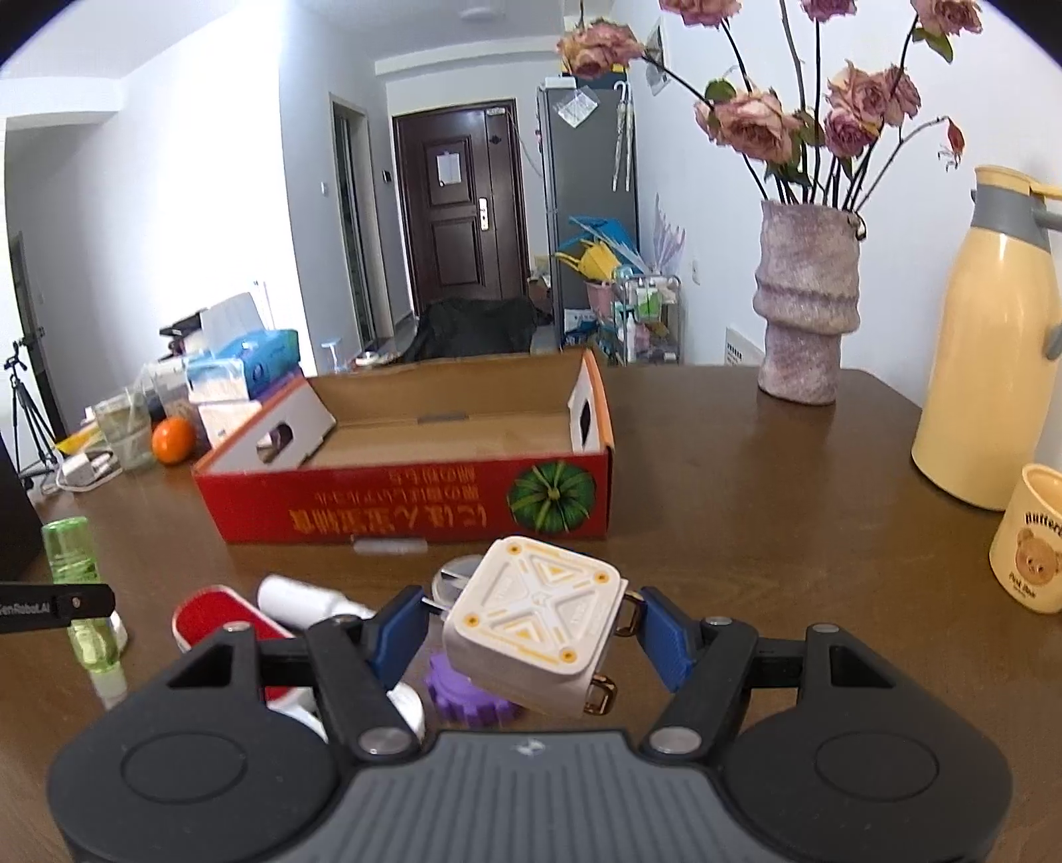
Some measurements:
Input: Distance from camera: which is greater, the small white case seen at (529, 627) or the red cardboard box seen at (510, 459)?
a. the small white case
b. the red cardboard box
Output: b
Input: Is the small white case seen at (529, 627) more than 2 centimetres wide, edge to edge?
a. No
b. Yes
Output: b
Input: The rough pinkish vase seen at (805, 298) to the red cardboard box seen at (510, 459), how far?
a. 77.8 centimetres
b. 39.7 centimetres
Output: b
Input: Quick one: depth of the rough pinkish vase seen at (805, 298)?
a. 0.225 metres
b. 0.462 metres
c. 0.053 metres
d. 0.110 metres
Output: b
